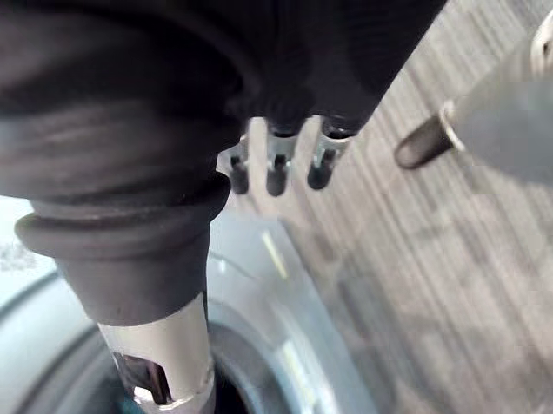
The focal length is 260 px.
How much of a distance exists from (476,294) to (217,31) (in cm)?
62.1

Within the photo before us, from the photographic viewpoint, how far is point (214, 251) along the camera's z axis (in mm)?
361

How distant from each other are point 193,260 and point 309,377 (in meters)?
0.403

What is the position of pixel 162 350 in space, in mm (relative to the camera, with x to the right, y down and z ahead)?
(-32, 40, 70)

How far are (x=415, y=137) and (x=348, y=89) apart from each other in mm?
514

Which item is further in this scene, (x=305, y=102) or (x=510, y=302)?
(x=510, y=302)

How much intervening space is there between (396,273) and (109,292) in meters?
0.580

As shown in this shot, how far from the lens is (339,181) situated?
1.951 feet

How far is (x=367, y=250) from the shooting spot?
57.0cm

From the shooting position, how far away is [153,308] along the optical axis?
6.4 cm

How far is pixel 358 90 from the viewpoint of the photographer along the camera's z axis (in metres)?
0.089

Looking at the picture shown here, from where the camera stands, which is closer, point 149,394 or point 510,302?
point 149,394

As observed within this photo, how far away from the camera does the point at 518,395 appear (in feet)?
1.522

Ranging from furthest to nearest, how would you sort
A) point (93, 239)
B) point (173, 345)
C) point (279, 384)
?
1. point (279, 384)
2. point (173, 345)
3. point (93, 239)

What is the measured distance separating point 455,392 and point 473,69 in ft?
2.030

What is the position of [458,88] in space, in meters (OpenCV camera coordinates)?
(0.341, -0.221, 0.507)

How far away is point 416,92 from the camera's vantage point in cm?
53.6

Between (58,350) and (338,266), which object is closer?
(58,350)

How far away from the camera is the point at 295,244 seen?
63.7 cm

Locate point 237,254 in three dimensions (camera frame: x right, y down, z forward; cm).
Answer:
(-6.0, 7.4, 39.8)

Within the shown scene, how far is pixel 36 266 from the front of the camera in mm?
191

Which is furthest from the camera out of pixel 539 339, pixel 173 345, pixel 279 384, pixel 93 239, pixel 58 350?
pixel 539 339

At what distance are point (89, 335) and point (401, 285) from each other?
537 mm
